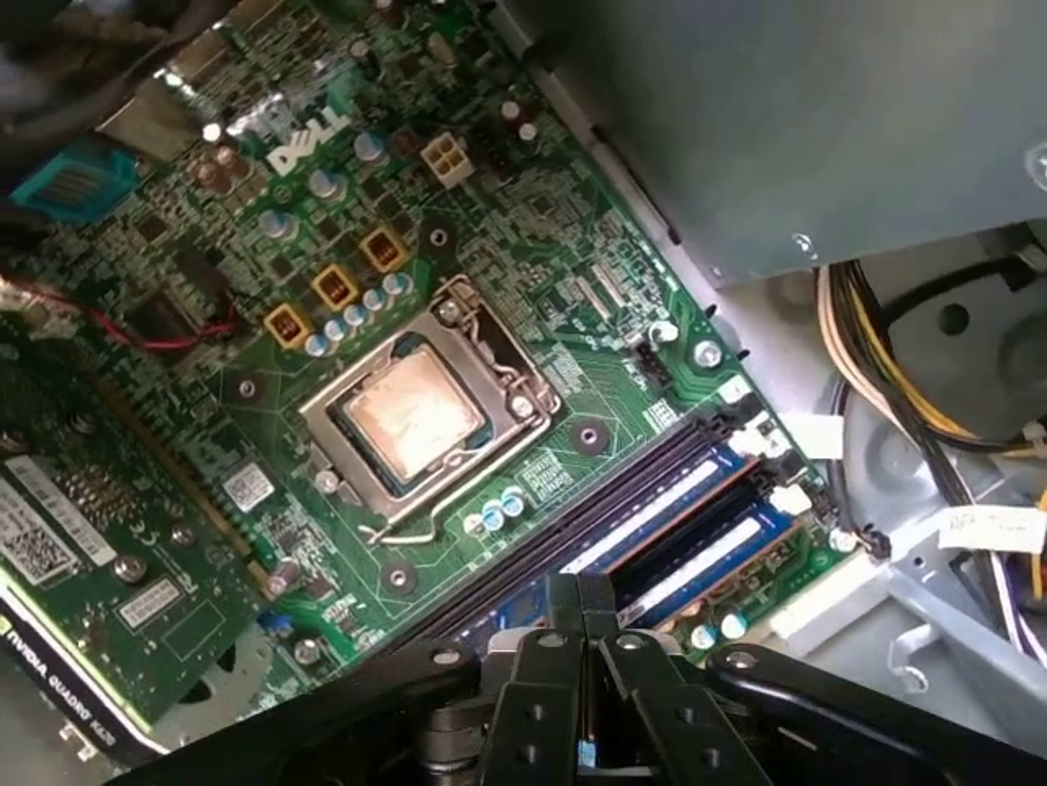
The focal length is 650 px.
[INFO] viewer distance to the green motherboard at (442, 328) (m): 0.19
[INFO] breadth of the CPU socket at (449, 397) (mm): 67
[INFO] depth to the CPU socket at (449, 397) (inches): 8
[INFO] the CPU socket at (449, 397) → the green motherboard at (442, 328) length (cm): 2
